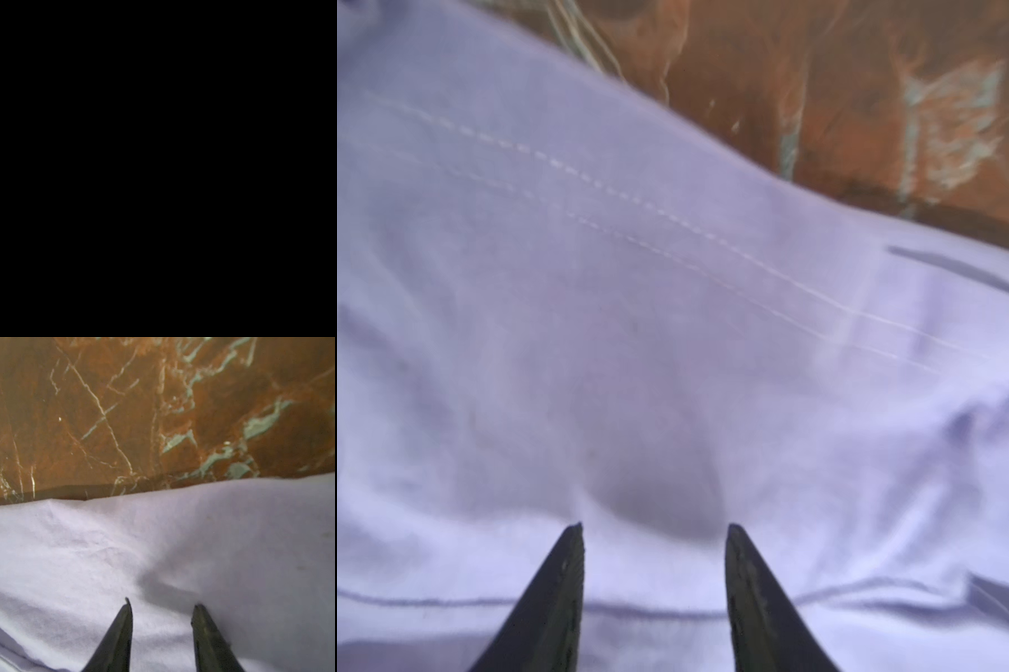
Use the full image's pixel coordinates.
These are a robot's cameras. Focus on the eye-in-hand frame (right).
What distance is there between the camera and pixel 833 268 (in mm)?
98

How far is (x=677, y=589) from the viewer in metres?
0.116

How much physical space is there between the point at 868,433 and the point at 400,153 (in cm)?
13.6

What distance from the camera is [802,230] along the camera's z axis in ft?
0.313

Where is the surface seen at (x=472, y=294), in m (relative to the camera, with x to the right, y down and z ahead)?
(-0.051, -0.010, 0.092)

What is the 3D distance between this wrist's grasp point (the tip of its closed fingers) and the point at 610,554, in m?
0.025

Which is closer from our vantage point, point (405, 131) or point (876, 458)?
point (405, 131)

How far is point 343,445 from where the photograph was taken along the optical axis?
0.097 m

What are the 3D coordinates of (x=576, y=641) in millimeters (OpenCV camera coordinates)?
(-22, 65, 85)

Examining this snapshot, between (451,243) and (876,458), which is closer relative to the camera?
(451,243)

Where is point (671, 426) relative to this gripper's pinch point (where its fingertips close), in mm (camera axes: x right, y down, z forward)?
(5, -27, 12)

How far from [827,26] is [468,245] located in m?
0.095

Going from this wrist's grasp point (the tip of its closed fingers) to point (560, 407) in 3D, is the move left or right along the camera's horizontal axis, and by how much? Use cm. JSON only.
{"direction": "left", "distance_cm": 2.5}

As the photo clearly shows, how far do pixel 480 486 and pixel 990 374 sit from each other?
14.0 cm

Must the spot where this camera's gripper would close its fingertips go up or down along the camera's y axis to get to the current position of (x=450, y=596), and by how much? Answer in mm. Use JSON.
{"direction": "down", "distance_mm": 25}

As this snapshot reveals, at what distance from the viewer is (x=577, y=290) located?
9.5cm

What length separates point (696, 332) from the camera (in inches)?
3.94

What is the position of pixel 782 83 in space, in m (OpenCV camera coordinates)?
(0.025, -0.054, 0.088)

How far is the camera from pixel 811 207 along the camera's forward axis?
0.309ft

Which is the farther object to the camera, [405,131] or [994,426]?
[994,426]

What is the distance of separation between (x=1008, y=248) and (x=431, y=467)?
0.163 meters

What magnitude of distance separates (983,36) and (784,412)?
95mm

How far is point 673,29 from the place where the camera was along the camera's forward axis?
8.3 cm

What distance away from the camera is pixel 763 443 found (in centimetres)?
10.9

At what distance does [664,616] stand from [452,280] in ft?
0.367
